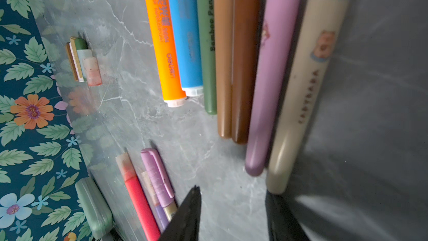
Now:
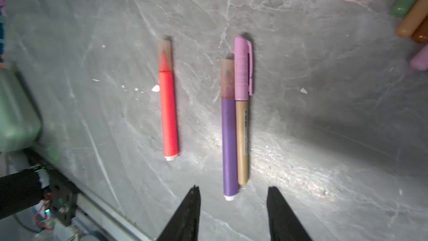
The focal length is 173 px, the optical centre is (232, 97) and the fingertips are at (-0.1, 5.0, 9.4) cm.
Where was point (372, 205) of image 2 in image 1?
out of view
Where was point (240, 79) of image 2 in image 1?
[157, 187]
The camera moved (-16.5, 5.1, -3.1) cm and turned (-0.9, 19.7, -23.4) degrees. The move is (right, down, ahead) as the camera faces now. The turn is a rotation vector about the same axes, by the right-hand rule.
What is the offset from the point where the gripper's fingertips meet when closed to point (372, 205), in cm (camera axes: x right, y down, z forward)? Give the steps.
Same point in image 1: out of view, so can't triangulate
Depth by eye: about 14.0 cm
Right of the camera: about 11.4 cm
Down from the camera: about 8.2 cm
Offset = (right, down, depth) - fingertips = (11.4, 8.2, 14.0) - (-0.1, 5.0, 9.4) = (11.5, 3.2, 4.6) cm
Between the fingers? no
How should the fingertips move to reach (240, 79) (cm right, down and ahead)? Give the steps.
Same point in image 1: (157, 187)
Lens distortion: small
Without the rotation = (157, 187) rotated by (0.9, -19.7, 23.4) degrees = (30, 148)
Shift in x = 30 - 240 = -210 px
Pixels from centre = 30 - 232 = -202 px
Depth = (focal length * move right - pixels from centre * move ahead) / shift = (173 * (-16.5) - (-202) * (-3.1)) / (-210) = (-2854.5 - 626.2) / (-210) = -3480.7 / (-210) = 16.6 cm
Right of the camera = (x - centre x) * depth / focal length = (240 - 232) * 16.6 / 173 = 0.8 cm
Down from the camera = (y - centre y) * depth / focal length = (79 - 97) * 16.6 / 173 = -1.7 cm
Offset = (right, down, depth) - fingertips = (0.8, -1.7, 16.6) - (-0.1, 5.0, 9.4) = (0.9, -6.7, 7.2) cm
Between the fingers? no
